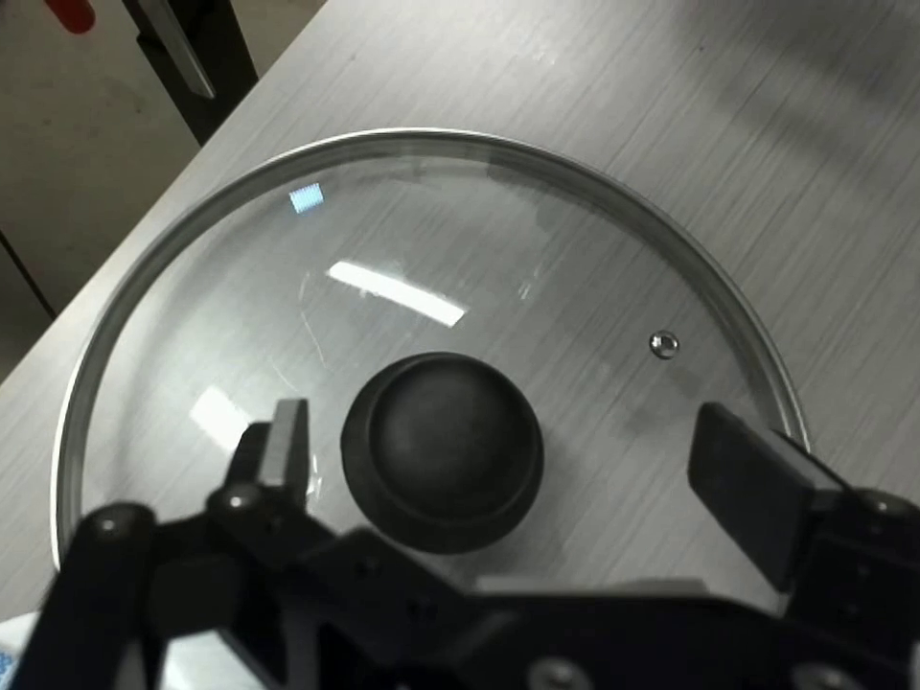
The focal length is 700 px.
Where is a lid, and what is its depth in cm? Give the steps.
Pixel: (426, 281)
Edges: (116, 293), (801, 421)
Size in pixels = sqrt((801 - 116)^2 + (421 - 293)^2) = 697 px
True size ≈ 24.2 cm
Distance = focal length * true size / size in pixels = 700 * 24.2 / 697 = 24.3 cm
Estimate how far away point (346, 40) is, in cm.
28.5
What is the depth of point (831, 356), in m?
0.249
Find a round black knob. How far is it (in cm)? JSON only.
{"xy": [439, 442], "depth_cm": 16.3}
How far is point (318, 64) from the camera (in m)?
0.284
